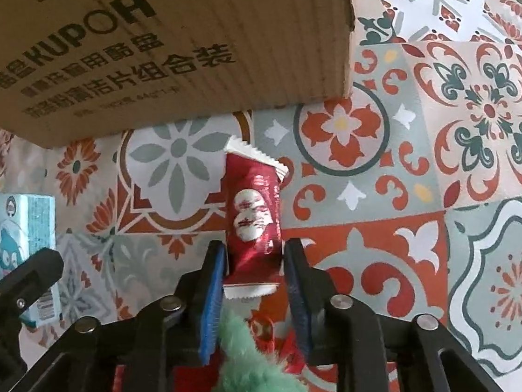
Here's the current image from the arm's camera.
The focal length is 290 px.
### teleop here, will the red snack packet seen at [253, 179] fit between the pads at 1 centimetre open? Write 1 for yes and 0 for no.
0

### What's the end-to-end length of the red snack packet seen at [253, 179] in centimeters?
6.6

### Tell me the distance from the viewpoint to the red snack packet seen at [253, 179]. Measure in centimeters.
12.0

